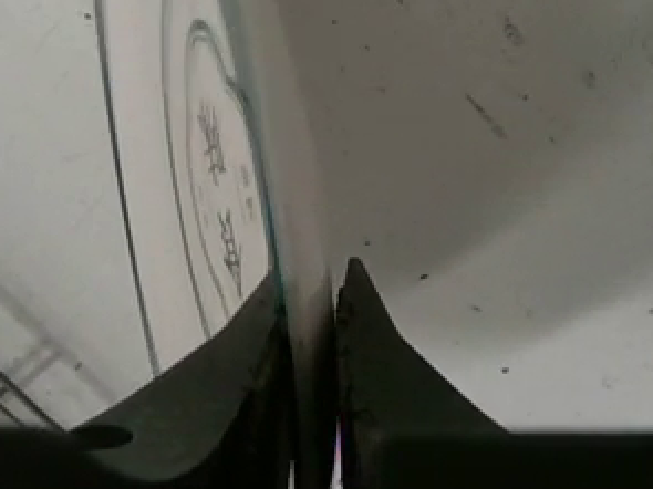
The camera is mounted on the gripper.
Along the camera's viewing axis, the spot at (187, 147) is 10.2 in out.
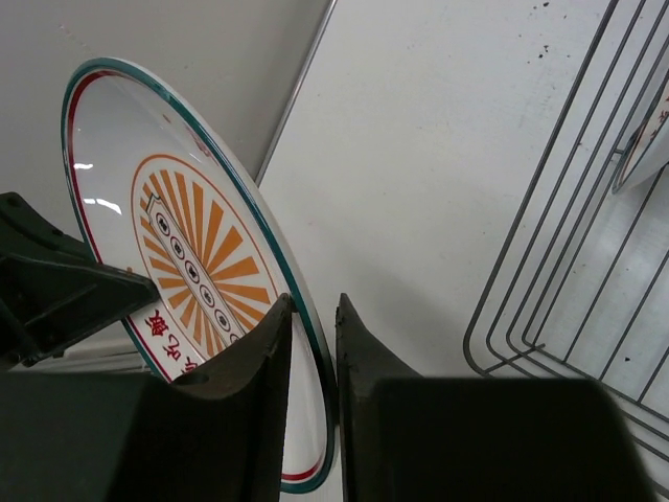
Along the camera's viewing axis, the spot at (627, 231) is 14.3 in out.
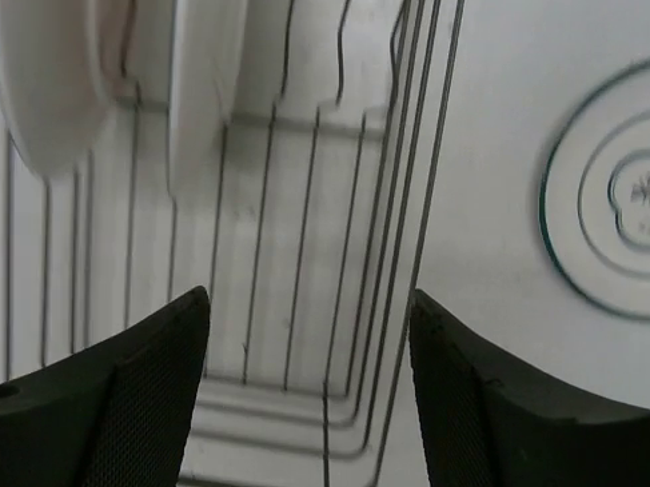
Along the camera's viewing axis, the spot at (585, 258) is 14.7 in out.
